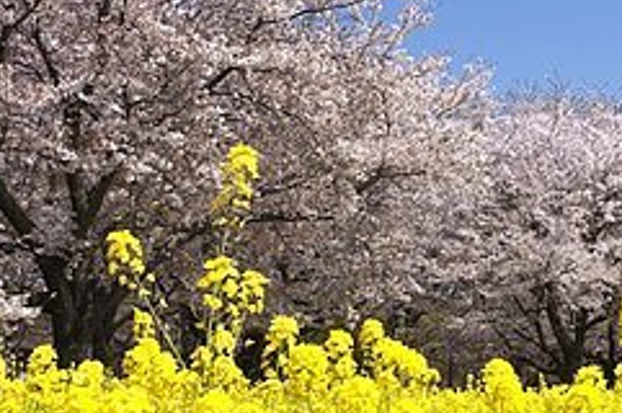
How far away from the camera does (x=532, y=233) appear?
24.6 meters

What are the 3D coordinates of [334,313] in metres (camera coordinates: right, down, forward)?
(0.40, 1.78, 20.92)

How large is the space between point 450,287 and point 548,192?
118 inches

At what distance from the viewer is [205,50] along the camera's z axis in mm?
16228

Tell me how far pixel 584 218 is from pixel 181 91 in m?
10.8

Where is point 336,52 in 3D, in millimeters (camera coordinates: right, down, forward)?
(391, -2330, 18676)

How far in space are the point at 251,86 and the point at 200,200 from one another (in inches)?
69.3

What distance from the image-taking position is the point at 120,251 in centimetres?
540

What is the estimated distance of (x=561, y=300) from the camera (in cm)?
2480

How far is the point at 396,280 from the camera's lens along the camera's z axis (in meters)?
20.4

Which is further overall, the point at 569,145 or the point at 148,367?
the point at 569,145

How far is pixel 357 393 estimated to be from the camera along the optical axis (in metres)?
4.84

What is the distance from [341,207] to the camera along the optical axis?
18.3 m

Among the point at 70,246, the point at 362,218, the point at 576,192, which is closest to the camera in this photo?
the point at 70,246

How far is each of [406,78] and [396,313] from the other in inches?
322

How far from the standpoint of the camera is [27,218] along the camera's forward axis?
54.7ft

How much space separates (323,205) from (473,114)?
8124 millimetres

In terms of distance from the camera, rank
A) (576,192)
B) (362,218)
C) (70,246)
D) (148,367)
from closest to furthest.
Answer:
(148,367) → (70,246) → (362,218) → (576,192)

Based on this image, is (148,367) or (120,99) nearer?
(148,367)

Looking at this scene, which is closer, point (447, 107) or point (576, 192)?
point (447, 107)

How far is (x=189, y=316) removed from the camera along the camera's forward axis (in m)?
20.7

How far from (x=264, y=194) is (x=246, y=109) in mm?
1306

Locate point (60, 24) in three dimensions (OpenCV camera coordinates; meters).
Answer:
(-3.46, -2.53, 17.28)
